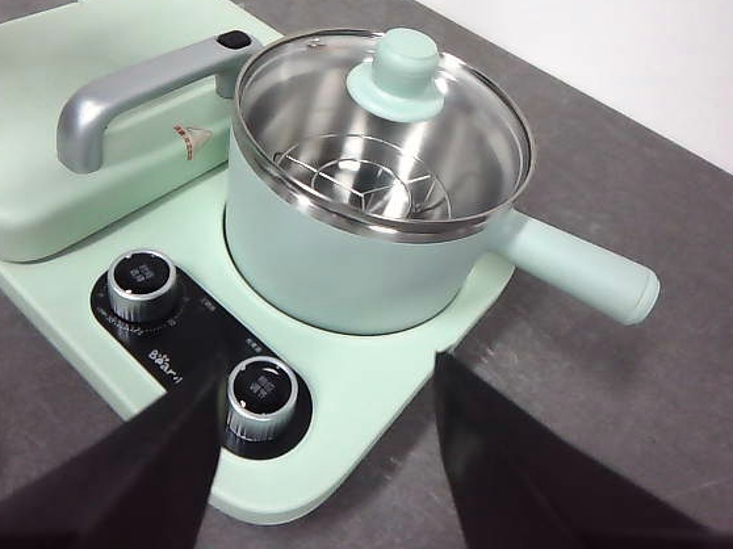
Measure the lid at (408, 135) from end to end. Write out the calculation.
Physical span ≈ 14.8 cm
Endpoints: (235, 135), (530, 135)
Span in pixels = 530 − 235 = 295 px
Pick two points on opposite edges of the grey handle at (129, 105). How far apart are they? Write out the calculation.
Physical span ≈ 13.1 cm
Endpoints: (56, 146), (253, 39)
Span in pixels = √((253 − 56)² + (146 − 39)²) = 224 px
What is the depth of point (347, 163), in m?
0.369
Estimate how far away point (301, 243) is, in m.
0.280
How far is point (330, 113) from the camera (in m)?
0.368
